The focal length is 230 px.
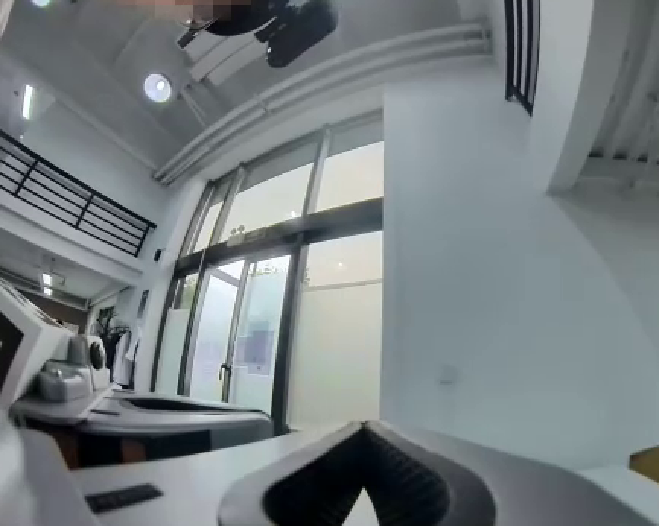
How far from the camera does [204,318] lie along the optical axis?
262.9 cm

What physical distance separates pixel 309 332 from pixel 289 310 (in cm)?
26.9

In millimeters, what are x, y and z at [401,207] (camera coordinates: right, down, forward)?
(489, -400, 1565)

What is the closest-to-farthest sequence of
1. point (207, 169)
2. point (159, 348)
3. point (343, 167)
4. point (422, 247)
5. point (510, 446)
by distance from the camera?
point (510, 446) < point (422, 247) < point (343, 167) < point (159, 348) < point (207, 169)

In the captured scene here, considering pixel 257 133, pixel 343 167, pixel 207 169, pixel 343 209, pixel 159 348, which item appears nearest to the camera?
pixel 343 209

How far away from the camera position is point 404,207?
155.6 cm

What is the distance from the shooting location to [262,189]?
3.188 meters

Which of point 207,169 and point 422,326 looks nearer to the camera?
point 422,326

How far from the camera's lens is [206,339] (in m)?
2.461

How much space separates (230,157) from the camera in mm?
3723

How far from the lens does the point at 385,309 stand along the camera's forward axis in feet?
4.212

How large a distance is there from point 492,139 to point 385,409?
209.1 cm

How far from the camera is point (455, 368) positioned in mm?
965

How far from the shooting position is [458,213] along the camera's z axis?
52.68 inches

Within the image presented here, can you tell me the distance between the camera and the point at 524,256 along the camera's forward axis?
102.7 centimetres

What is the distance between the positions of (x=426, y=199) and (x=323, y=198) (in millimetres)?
1241

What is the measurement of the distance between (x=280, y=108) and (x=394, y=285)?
120.52 inches

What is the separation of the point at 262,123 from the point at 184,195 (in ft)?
6.051

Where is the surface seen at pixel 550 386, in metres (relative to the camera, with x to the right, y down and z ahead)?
(1.048, 0.559, 0.686)

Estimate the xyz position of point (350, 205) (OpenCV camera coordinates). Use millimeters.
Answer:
(187, -526, 2117)

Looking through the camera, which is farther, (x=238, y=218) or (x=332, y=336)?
(x=238, y=218)

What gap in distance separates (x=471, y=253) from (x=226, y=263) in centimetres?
268.5
